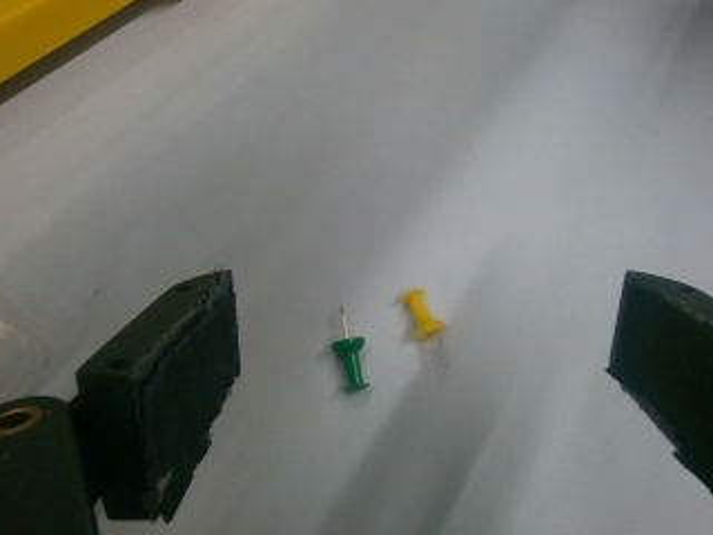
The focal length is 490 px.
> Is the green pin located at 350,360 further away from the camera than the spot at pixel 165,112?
no
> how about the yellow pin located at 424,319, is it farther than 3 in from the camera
yes
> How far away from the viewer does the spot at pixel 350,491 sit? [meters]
roughly 0.12 m
